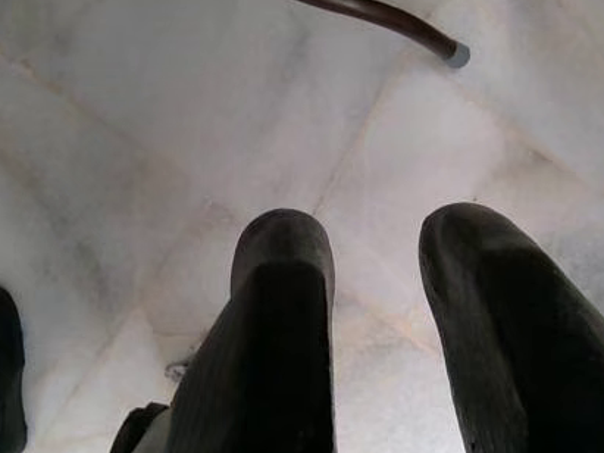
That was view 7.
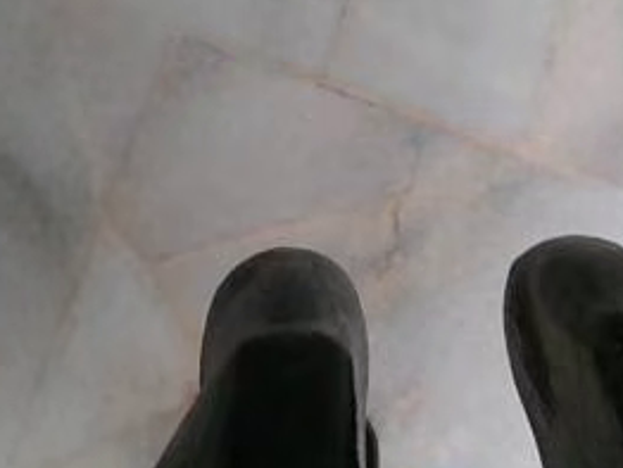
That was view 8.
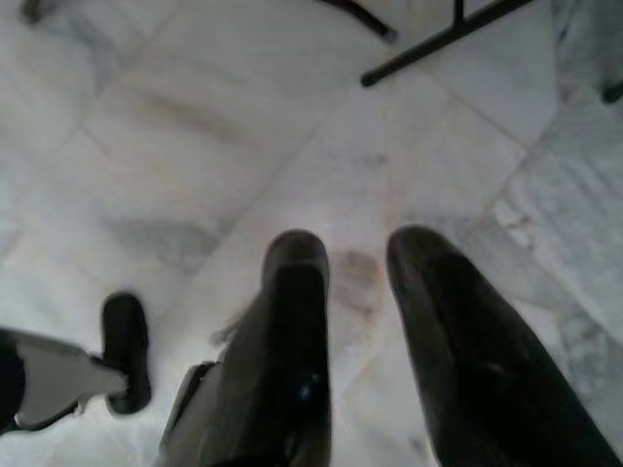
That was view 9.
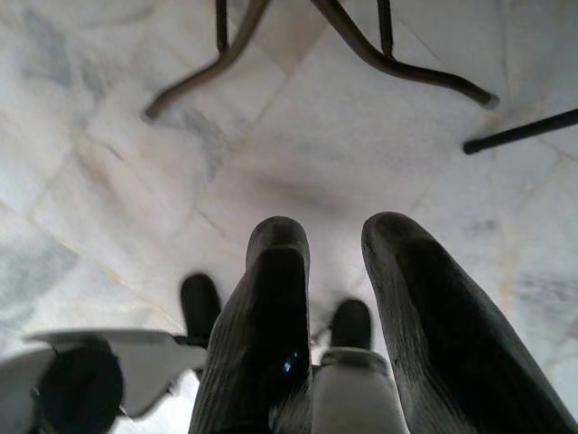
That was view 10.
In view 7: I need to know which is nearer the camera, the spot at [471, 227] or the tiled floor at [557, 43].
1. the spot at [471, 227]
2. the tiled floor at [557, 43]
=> 1
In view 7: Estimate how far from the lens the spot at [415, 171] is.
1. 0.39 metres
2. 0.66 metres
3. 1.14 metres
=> 2
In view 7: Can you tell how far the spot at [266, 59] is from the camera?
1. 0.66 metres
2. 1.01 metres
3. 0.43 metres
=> 1
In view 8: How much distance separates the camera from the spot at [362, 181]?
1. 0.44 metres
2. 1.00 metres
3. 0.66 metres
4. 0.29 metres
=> 3
